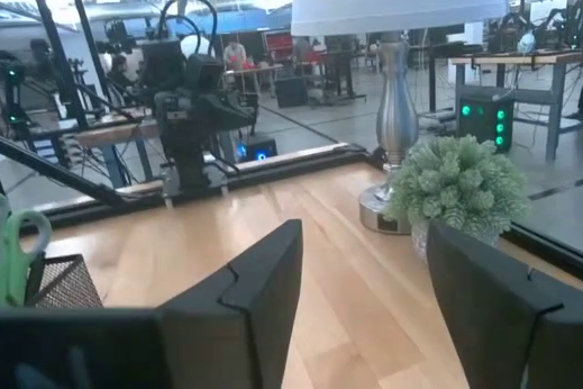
Should the end effector go left or right so it's aligned with the green-handled scissors?
Left, no doubt.
After going 40 cm forward, am I still short of the green-handled scissors?
No
Is the green-handled scissors higher or lower than the gripper's aim point in the wrist camera, and by what distance?
11.7 cm down in the tool frame.
